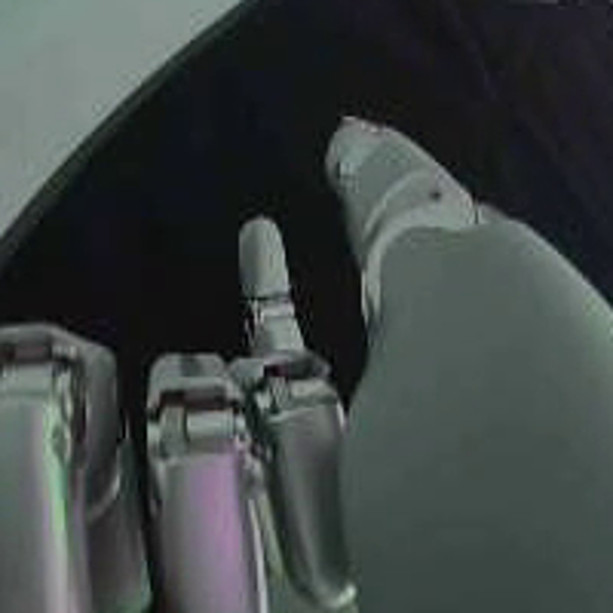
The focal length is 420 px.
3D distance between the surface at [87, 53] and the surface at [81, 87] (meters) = 0.018
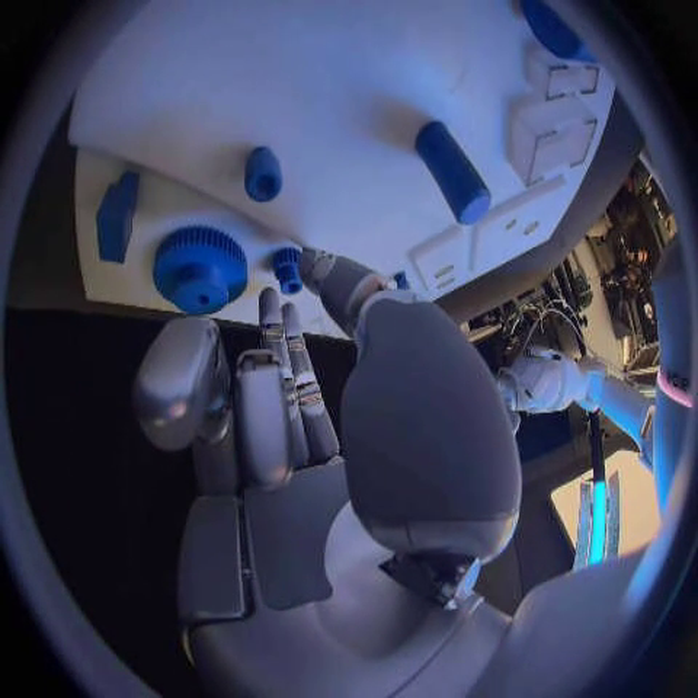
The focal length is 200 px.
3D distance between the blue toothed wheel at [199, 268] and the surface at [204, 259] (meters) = 0.004
